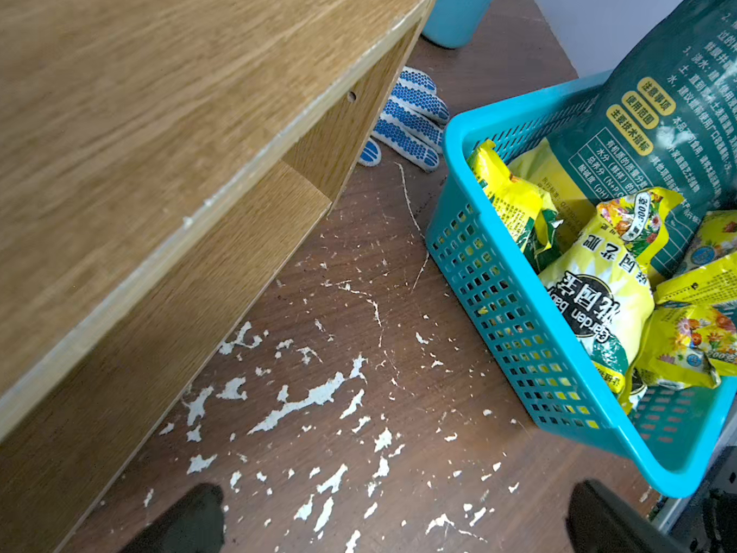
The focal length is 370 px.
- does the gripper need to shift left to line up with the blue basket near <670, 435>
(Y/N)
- N
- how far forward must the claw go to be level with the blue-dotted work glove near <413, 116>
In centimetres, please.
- 34.7cm
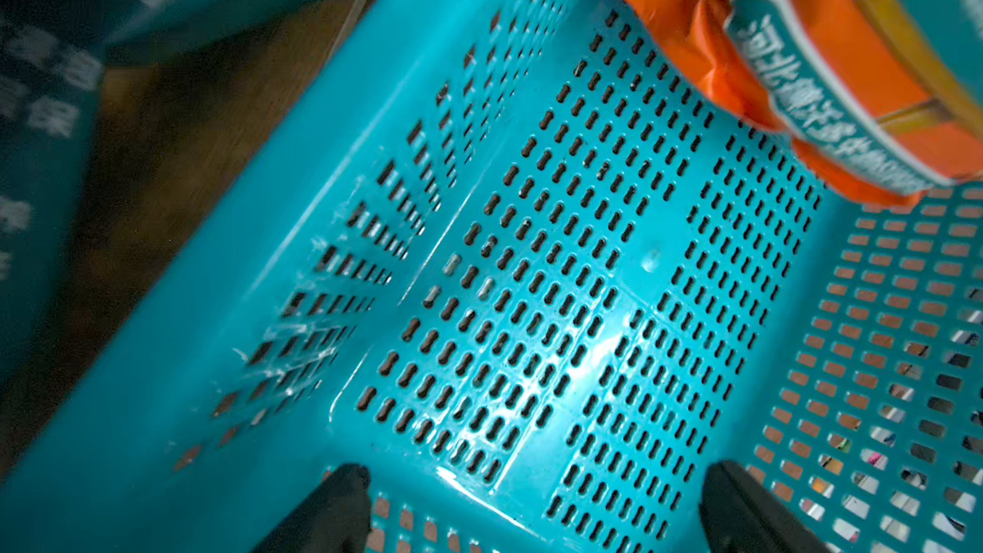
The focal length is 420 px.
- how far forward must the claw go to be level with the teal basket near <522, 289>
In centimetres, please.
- 9.7cm
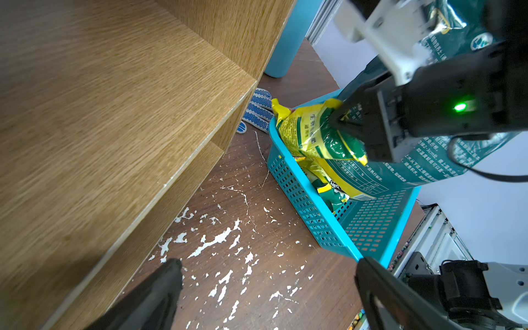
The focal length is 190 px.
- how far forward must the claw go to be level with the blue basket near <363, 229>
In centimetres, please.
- 19.4cm
